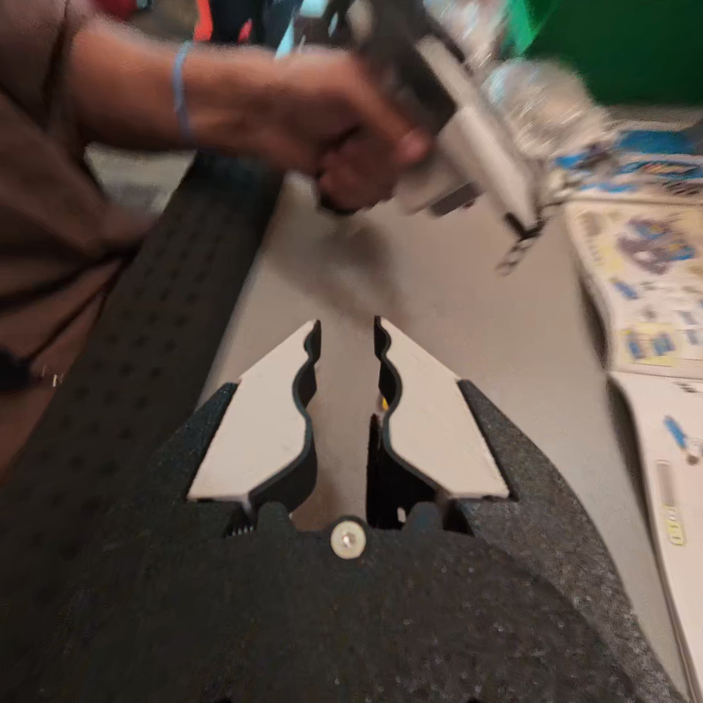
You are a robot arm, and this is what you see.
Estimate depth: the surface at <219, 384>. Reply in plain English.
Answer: The surface at <219, 384> sits about 8.9 inches away.
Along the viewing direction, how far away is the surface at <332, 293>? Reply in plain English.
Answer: About 10.2 inches.
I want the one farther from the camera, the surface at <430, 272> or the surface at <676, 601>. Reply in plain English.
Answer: My answer is the surface at <430, 272>.
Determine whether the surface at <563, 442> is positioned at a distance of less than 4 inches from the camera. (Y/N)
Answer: N
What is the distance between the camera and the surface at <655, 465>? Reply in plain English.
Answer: Close to 7.4 inches.
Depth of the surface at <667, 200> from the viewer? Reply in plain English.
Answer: About 11.6 inches from the camera.
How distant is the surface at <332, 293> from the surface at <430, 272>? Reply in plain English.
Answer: 3.6 inches or so.
